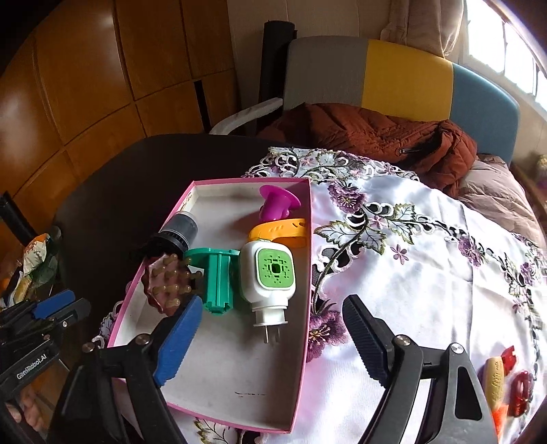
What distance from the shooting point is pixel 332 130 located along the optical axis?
560 millimetres

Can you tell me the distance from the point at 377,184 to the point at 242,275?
0.283 metres

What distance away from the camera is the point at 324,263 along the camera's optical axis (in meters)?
0.236

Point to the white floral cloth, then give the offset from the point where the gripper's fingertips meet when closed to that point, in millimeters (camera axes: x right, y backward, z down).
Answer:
[427, 260], offset (204, -91, -9)

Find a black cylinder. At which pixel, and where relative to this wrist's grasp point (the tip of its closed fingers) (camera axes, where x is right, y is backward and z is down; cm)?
(179,229), offset (-10.7, -9.5, -4.8)

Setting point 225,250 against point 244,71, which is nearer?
point 225,250

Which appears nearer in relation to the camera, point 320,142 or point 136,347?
point 136,347

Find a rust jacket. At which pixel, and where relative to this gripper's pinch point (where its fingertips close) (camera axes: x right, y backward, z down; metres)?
[376,137], offset (0.321, -0.407, -0.352)

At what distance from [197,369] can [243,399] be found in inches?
2.05

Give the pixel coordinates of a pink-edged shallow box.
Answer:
(304, 273)

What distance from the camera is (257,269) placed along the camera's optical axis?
6.79 inches

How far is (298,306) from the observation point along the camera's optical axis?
19.7cm

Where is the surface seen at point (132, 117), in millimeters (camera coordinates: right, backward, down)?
(-639, -683, -556)

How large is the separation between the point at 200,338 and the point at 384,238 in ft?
0.793

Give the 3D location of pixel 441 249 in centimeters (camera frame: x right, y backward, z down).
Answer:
(24.2, -22.9, 1.5)

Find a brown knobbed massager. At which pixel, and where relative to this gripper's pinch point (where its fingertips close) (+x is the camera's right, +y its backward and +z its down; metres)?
(166,283), offset (-0.100, -0.047, 0.006)

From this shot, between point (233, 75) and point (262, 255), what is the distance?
4.746 ft

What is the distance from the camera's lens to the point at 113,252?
0.902 ft

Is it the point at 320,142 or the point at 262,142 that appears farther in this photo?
the point at 320,142

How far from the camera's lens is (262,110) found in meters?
0.768

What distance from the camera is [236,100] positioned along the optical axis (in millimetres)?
1202

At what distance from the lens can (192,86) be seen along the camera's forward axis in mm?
877
